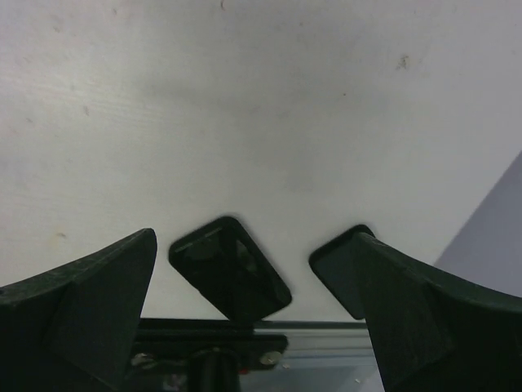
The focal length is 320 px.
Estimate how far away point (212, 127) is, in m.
0.25
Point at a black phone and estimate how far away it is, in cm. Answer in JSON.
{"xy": [218, 257], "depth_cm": 31.1}
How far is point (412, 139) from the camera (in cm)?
29.1
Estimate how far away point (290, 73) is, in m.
0.24
